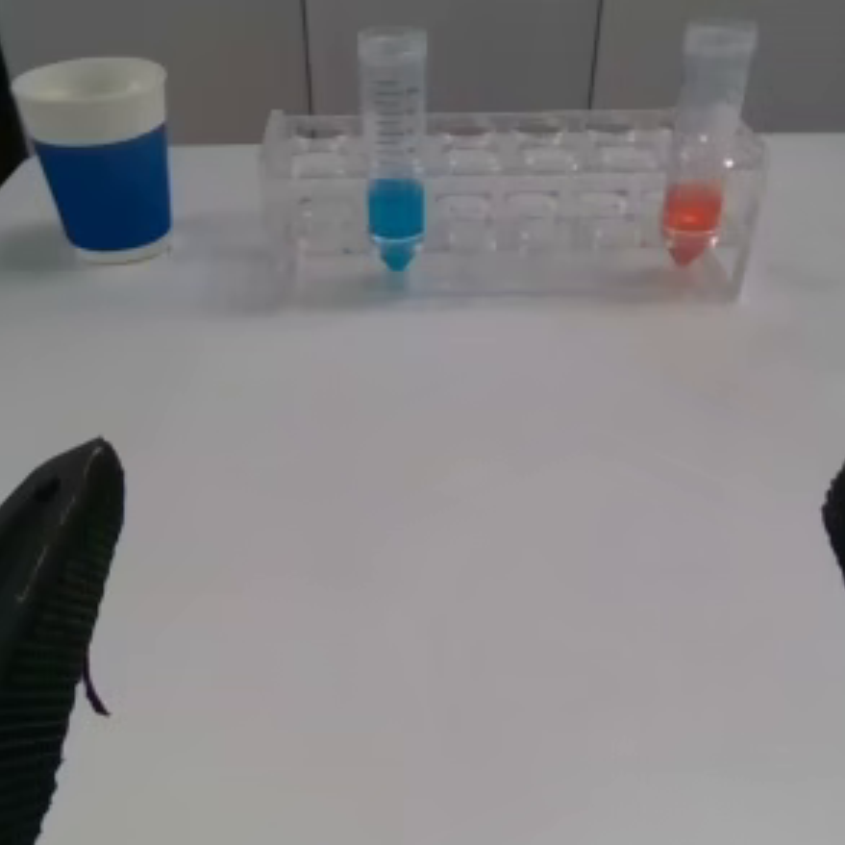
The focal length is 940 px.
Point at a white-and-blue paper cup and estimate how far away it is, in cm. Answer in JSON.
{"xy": [93, 99], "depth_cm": 45.2}
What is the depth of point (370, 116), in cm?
43.3
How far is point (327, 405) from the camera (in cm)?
40.3
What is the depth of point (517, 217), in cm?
45.1
